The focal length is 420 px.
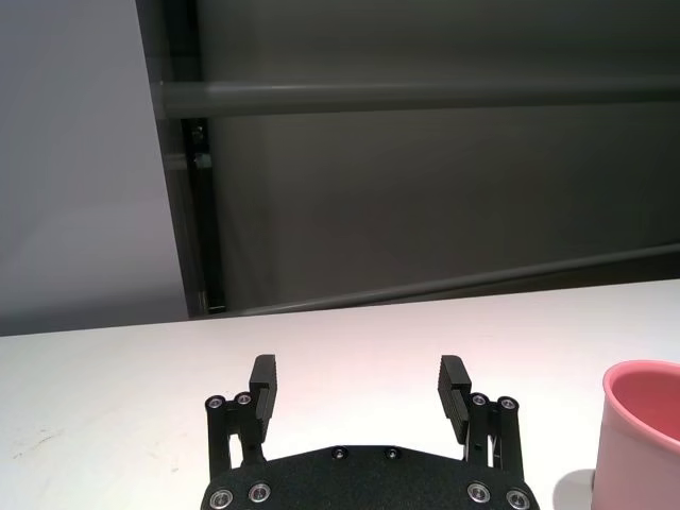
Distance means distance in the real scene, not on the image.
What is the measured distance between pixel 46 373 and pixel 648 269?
1.398 metres

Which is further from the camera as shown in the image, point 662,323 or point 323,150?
point 323,150

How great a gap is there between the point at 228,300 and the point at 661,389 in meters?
0.800

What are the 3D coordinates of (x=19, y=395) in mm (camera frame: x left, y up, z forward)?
(255, -114, 332)

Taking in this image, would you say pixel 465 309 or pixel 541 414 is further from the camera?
pixel 465 309

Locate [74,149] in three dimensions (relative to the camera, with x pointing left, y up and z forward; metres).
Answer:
(0.259, 0.104, 0.409)

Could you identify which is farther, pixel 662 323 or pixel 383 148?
pixel 383 148

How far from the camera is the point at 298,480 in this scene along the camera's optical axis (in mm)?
102

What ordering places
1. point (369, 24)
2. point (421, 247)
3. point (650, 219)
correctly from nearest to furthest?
point (369, 24) → point (421, 247) → point (650, 219)

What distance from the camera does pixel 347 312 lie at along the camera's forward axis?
452 mm

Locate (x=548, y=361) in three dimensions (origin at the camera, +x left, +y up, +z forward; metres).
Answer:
(-0.184, -0.093, 0.358)

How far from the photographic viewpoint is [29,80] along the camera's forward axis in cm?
38.0

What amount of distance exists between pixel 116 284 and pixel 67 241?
0.218 ft

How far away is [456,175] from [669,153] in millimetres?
623

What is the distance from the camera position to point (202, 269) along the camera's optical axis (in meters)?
0.861

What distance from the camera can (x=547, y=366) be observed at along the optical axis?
353 mm

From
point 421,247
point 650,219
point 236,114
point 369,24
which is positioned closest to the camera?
point 236,114

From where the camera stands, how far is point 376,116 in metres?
0.830

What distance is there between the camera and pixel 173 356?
1.249 ft

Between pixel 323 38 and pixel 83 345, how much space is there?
0.659 metres

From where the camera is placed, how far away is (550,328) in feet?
1.346

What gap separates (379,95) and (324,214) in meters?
0.306

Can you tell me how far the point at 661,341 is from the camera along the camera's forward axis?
1.255 ft
